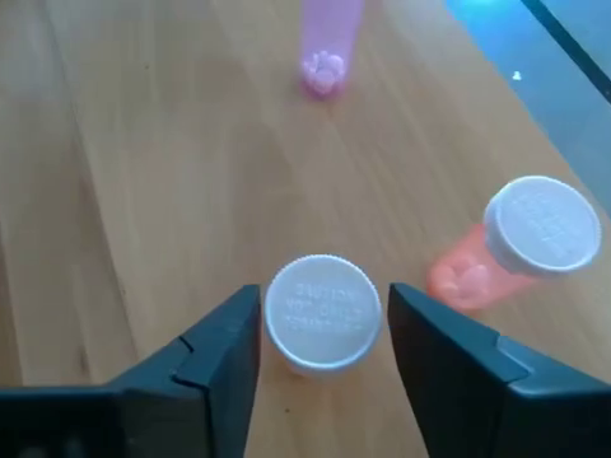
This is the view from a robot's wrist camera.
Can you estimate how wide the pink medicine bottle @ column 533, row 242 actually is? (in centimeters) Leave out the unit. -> 2.5
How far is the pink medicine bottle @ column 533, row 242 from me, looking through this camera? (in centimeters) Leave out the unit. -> 9.9
